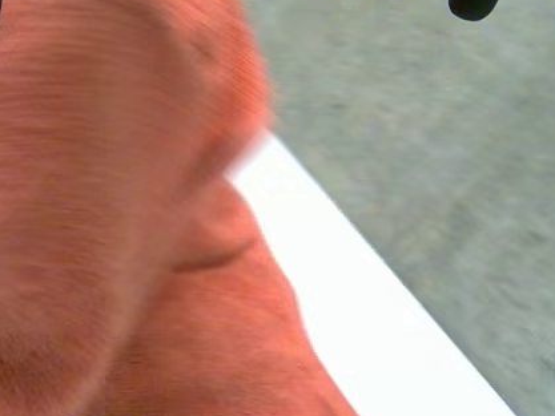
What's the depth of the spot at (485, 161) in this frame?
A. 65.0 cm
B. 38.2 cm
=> A
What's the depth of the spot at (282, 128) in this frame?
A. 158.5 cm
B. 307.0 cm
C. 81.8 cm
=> C
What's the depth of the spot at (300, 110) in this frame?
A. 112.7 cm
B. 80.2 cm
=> B
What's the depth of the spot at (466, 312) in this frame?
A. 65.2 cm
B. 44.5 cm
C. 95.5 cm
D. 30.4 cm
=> A
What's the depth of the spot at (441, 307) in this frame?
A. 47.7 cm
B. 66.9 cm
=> B
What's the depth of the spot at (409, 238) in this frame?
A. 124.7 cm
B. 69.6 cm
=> B
